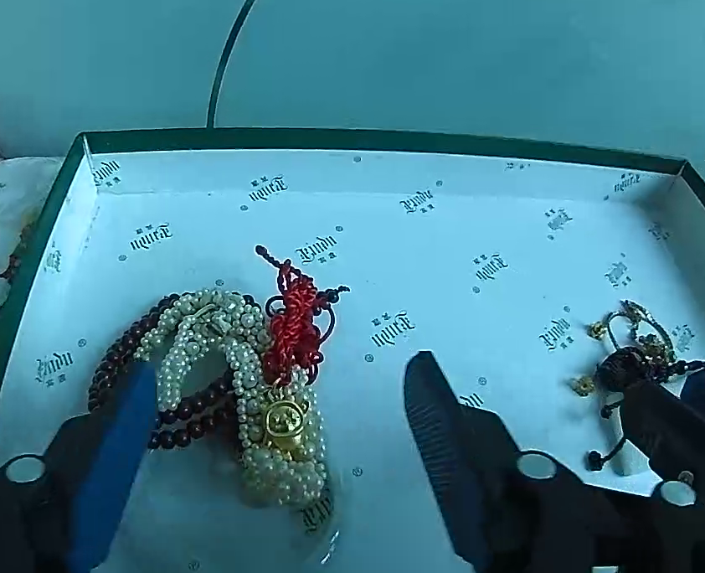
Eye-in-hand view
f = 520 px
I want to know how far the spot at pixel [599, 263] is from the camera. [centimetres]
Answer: 23.9
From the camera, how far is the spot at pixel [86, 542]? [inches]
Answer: 2.6
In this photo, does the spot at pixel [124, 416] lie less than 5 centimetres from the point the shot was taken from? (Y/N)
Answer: N
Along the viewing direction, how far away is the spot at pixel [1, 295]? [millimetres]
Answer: 180
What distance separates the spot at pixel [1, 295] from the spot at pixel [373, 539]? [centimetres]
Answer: 17.5
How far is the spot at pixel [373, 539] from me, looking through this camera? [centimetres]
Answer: 14.8
